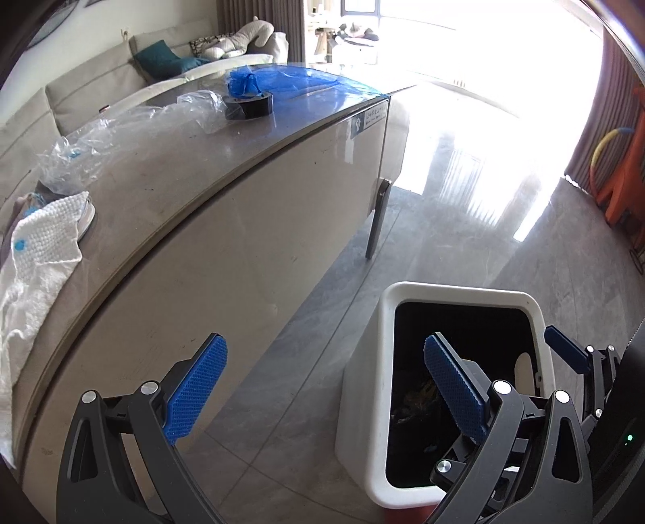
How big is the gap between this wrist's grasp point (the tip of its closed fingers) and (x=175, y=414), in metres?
0.087

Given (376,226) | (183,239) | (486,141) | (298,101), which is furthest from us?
(486,141)

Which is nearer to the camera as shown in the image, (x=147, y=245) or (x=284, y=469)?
(x=147, y=245)

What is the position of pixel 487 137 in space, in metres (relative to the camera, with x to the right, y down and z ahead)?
(1.230, -0.991, 1.355)

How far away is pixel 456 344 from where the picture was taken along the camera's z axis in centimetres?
27.5

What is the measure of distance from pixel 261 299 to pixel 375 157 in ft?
0.915

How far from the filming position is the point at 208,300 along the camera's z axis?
0.569 ft

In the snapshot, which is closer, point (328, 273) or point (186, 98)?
point (186, 98)

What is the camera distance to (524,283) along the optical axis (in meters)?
0.571

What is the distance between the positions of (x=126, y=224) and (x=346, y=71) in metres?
0.501

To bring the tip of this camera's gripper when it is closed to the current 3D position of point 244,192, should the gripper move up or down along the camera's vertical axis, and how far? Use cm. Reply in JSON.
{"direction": "up", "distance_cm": 8.7}

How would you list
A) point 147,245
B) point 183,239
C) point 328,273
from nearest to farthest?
point 147,245, point 183,239, point 328,273

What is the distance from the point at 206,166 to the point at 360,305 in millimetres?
465

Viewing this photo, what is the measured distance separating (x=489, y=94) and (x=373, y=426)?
393.3cm

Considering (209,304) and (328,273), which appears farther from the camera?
(328,273)

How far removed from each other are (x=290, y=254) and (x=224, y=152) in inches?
5.24

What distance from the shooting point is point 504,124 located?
68.82 inches

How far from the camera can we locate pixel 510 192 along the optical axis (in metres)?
0.879

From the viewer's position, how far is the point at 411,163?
95.9 centimetres

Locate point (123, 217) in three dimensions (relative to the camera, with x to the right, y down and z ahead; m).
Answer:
(-0.126, -0.033, 0.116)

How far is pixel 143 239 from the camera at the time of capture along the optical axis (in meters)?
0.104

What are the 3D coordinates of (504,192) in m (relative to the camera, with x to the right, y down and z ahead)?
(0.828, -0.354, 0.875)

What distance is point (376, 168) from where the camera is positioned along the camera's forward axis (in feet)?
1.288

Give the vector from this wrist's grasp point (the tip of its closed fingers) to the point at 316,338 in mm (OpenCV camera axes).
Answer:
(-14, 110, 376)

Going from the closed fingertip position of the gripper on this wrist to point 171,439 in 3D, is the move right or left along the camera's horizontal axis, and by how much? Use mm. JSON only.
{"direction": "left", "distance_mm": 45}

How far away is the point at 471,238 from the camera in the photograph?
683 millimetres

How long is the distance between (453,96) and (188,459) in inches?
140.56
